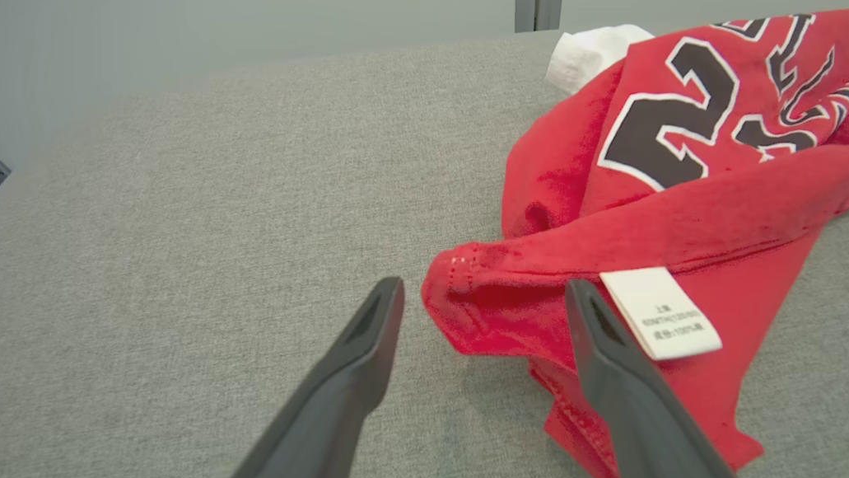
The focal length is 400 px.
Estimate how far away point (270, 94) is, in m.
0.318
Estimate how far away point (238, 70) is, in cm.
36.0
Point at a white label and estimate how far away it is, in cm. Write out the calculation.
Position in the image: (661, 311)
Opposite edges: (636, 269), (689, 356)
Apparent span = √((689 − 636)² + (356 − 269)²) = 102 px
True span ≈ 3.2 cm
Distance = focal length × true span ÷ apparent span = 400 × 3.2 ÷ 102 = 12.5 cm
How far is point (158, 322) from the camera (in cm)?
19.3
